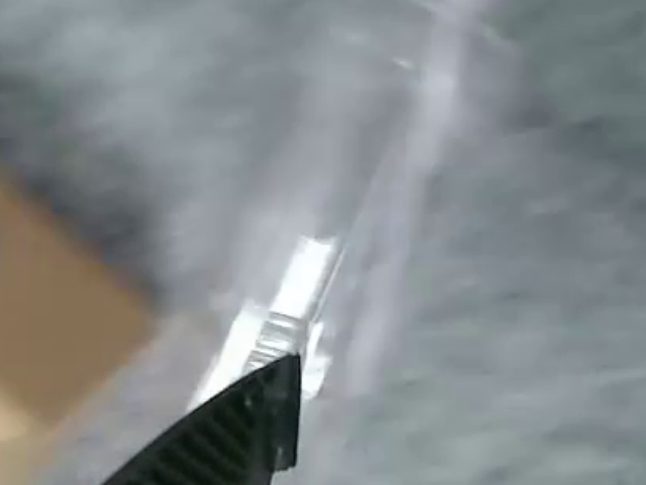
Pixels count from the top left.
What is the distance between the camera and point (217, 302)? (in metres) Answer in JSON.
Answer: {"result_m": 0.168}
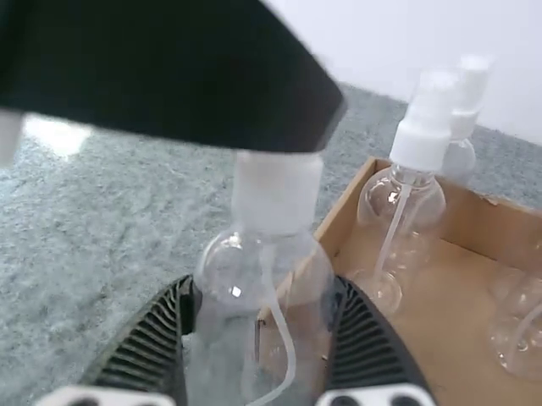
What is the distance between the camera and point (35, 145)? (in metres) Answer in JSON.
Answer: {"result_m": 0.371}
